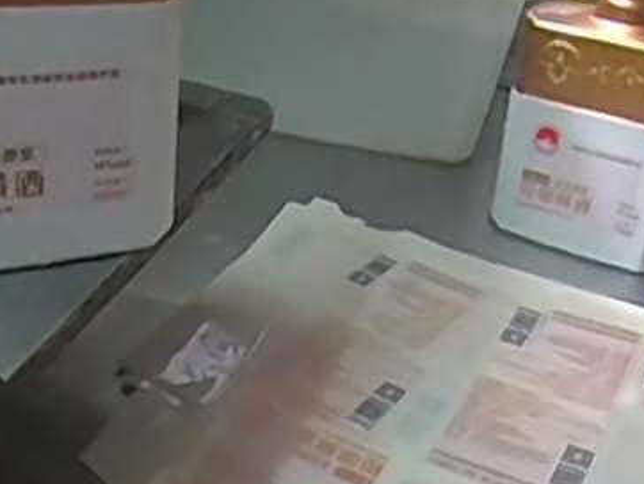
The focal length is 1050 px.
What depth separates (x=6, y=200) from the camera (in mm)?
339

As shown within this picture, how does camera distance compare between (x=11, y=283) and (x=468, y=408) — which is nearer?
(x=11, y=283)

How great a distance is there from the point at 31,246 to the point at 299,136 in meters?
0.415

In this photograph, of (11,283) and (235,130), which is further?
(235,130)

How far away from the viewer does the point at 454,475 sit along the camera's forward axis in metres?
0.464

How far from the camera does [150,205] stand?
0.365 m

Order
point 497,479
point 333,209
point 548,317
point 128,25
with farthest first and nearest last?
point 333,209 > point 548,317 > point 497,479 > point 128,25

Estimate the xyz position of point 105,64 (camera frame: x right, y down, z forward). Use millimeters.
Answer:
(-67, -55, 330)

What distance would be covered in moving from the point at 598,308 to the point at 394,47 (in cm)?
21.3

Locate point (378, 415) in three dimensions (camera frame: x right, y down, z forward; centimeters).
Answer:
(2.7, 8.2, 49.6)

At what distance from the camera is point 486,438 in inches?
19.18

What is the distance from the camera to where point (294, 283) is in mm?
577

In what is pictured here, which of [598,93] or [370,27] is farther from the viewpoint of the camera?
[370,27]

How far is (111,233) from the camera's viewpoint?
36.3 cm

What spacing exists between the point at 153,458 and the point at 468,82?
13.59 inches

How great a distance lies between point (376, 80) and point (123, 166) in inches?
14.64

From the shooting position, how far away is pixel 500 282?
604 millimetres

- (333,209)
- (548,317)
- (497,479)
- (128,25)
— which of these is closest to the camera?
(128,25)

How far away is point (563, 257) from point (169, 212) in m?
0.338

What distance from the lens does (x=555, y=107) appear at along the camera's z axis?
1.976 ft

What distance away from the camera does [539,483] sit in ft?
1.520

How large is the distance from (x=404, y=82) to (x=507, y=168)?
0.321 feet

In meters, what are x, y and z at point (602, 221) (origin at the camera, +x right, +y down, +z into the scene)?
(0.164, -0.012, 0.617)
